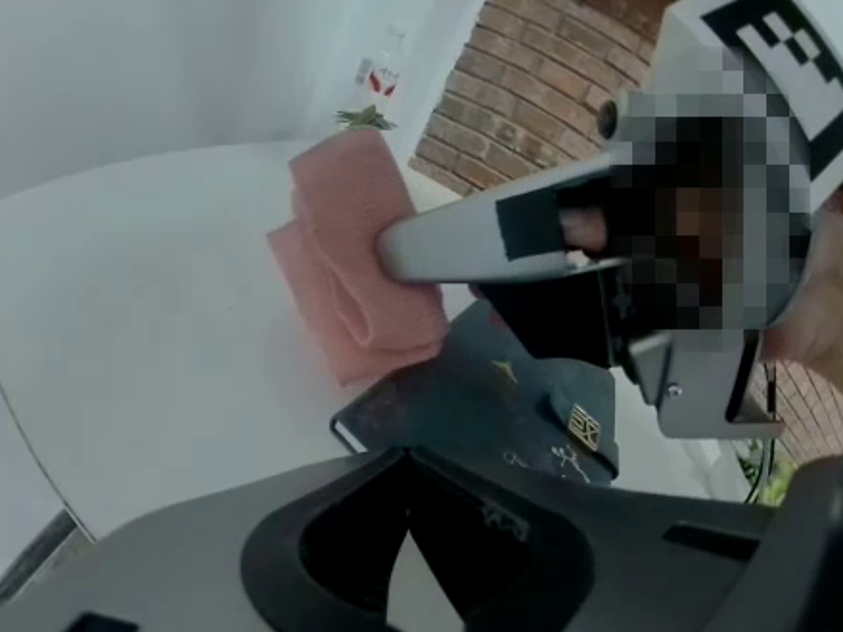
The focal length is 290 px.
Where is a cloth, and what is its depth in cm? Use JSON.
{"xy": [370, 322], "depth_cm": 12.5}
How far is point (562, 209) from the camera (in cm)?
7.8
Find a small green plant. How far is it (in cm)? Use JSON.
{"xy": [364, 117], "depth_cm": 37.6}
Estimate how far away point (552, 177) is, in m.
0.076
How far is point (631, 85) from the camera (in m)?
0.446
